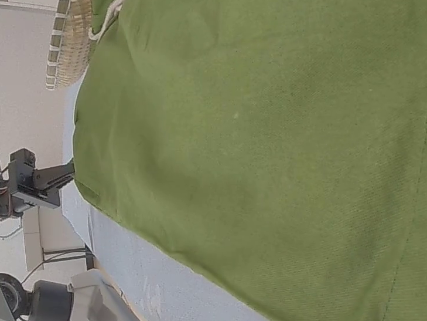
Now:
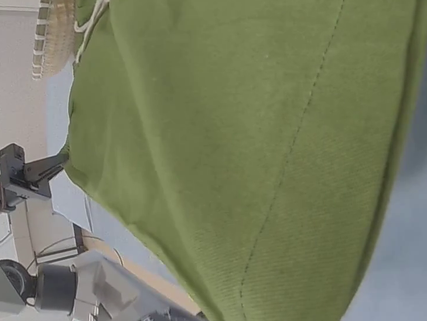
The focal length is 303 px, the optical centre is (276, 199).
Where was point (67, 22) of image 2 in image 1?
[83, 34]
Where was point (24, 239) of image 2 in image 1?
[34, 236]
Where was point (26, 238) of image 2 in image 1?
[36, 235]
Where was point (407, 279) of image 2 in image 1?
out of view
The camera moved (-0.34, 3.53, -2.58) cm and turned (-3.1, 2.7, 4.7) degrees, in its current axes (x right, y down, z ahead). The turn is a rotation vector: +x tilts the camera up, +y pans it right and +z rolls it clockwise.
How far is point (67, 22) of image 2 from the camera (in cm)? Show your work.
Match in image 1: (83, 34)
Lens distortion: too large to triangulate
Depth ≈ 40.4 cm
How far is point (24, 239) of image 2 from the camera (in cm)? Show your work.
Match in image 1: (34, 236)
Lens distortion: too large to triangulate
Depth ≈ 245.1 cm
